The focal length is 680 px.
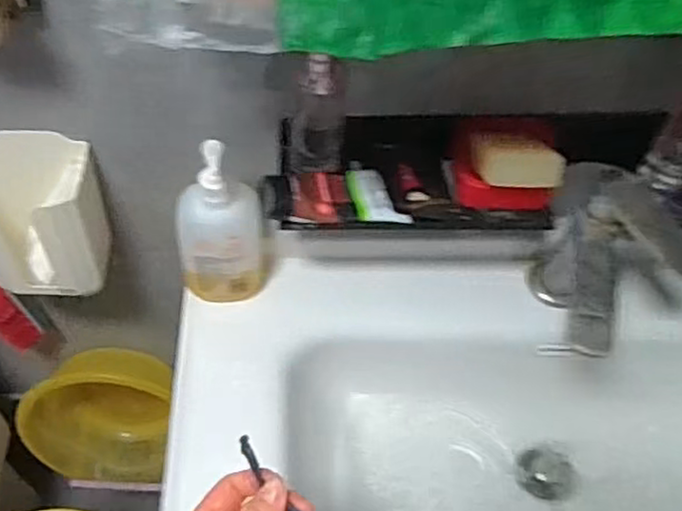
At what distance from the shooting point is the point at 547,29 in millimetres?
417

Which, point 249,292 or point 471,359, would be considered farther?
point 471,359

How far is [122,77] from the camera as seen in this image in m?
0.63

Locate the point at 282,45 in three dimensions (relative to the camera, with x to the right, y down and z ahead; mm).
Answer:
(-36, -121, 394)

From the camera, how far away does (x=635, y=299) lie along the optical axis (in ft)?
2.62

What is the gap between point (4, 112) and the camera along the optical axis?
2.087 feet

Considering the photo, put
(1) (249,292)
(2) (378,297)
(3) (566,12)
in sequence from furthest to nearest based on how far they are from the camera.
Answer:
(2) (378,297) → (1) (249,292) → (3) (566,12)

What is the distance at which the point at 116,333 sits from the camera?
3.244 feet

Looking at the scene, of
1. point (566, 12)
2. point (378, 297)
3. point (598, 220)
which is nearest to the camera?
point (566, 12)

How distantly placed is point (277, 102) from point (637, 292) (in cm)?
43.6

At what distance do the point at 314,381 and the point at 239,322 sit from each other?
0.11 meters

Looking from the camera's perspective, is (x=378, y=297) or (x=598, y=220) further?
(x=378, y=297)

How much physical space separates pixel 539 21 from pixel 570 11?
1.7cm

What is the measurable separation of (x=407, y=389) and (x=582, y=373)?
188 mm

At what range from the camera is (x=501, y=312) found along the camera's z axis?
0.81 meters

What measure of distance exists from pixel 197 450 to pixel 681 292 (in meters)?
0.55

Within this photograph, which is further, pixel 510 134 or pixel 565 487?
pixel 565 487

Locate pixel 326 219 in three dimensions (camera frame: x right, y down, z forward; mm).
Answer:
(-17, -32, 619)

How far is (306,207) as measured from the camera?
61.2cm

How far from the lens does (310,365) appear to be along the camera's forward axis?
760 millimetres

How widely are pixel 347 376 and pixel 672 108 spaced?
0.42m

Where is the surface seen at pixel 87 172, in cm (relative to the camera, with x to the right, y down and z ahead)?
(-25.7, -8.3, 65.5)

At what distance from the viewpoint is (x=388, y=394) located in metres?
0.83
